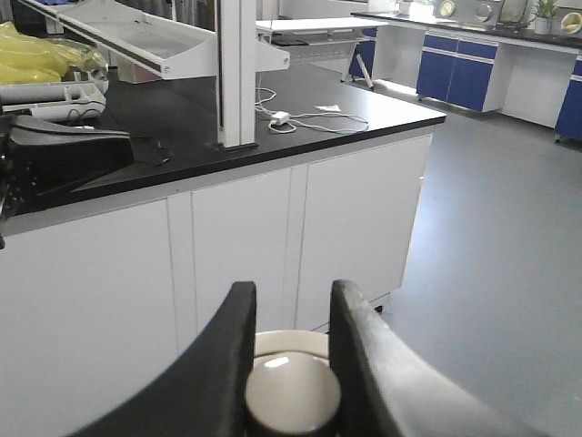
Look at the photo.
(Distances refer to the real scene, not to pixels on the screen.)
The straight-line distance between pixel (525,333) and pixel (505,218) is 98.9 cm.
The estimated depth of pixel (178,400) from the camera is 6.8 cm.
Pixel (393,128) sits 138.4 cm from the camera.
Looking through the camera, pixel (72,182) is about 31.8 cm away.
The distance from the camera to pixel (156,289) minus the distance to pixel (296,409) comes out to 103.2 cm.
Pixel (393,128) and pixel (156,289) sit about 82.2 cm from each other.
